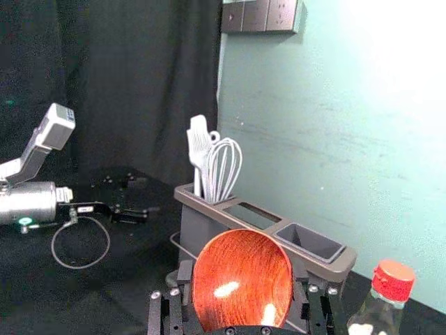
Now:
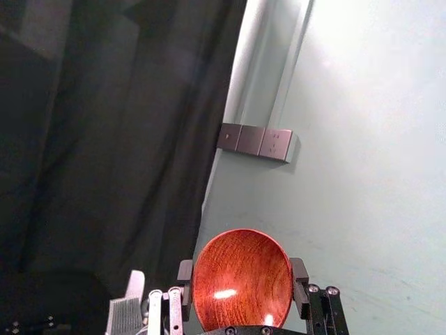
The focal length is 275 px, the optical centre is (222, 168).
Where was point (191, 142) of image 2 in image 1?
[196, 30]
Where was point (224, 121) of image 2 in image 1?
[225, 2]
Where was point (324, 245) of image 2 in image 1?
[335, 104]
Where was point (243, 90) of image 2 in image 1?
out of view
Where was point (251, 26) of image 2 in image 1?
out of view
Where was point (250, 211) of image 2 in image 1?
[263, 89]
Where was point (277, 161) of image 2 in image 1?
[285, 33]
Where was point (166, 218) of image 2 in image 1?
[186, 110]
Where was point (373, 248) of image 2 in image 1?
[380, 97]
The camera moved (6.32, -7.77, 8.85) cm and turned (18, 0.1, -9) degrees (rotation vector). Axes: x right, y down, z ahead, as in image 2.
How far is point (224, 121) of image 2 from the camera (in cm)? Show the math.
Match in image 1: (225, 2)
Lens distortion: small
Corrected for the turn = (225, 2) rotated by (-18, -0.1, 9) degrees = (241, 106)
Shift in x = 241 - 224 = 17 px
Pixels from centre = 241 - 222 = 19 px
Depth = (focal length · move right - pixels from centre · move ahead) / shift = (275 · 6.32 - 19 · 8.85) / 17 = (1738 - 168.15) / 17 = 1569.85 / 17 = 92.3 cm
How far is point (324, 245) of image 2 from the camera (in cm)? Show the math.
Match in image 1: (335, 104)
Lens distortion: small
Corrected for the turn = (335, 104) rotated by (-18, -0.1, 9) degrees = (335, 209)
Shift in y = 209 - 245 = -36 px
Pixels from centre = 209 - 168 = 41 px
Depth = (focal length · move down - pixels from centre · move ahead) / shift = (275 · (-7.77) - 41 · 8.85) / (-36) = (-2136.75 - 362.85) / (-36) = -2499.6 / (-36) = 69.4 cm
